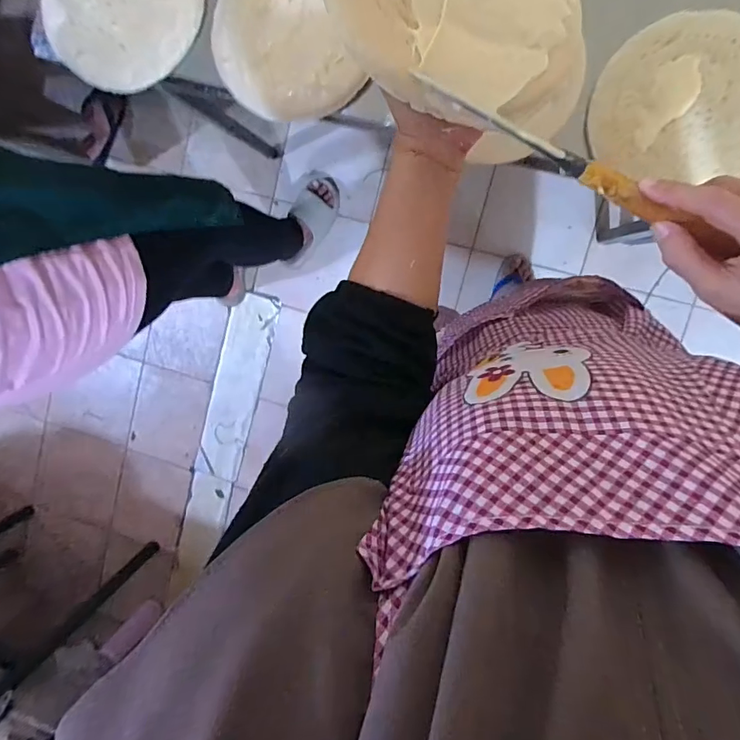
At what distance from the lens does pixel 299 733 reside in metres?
0.14

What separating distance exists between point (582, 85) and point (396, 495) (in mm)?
481

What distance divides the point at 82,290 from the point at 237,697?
1.827 feet

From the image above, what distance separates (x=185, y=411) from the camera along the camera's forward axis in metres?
1.66

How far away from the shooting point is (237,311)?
144.0 cm

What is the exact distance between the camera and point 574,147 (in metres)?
0.49

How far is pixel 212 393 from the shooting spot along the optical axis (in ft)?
5.16

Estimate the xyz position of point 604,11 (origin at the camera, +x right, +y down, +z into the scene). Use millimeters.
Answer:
(261, -401, 450)

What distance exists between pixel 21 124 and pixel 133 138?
333 mm

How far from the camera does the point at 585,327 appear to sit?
0.38m

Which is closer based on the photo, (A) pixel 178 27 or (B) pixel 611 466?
(B) pixel 611 466

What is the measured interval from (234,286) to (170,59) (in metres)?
0.88

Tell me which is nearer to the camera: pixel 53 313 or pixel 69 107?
pixel 53 313

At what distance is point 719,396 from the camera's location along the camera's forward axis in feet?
0.71

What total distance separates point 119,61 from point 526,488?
2.151ft

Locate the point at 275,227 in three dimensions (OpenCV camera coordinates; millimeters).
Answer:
(-226, -360, 1098)

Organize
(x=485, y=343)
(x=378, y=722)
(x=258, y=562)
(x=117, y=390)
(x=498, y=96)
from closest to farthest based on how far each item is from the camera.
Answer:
(x=378, y=722)
(x=258, y=562)
(x=498, y=96)
(x=485, y=343)
(x=117, y=390)

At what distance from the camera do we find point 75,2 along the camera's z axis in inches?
20.41

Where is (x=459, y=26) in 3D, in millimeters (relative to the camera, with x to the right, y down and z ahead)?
(63, -241, 287)

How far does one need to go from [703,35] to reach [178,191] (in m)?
0.74

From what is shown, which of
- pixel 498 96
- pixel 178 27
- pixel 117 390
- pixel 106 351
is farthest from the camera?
pixel 117 390

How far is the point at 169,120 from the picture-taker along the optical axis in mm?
1378
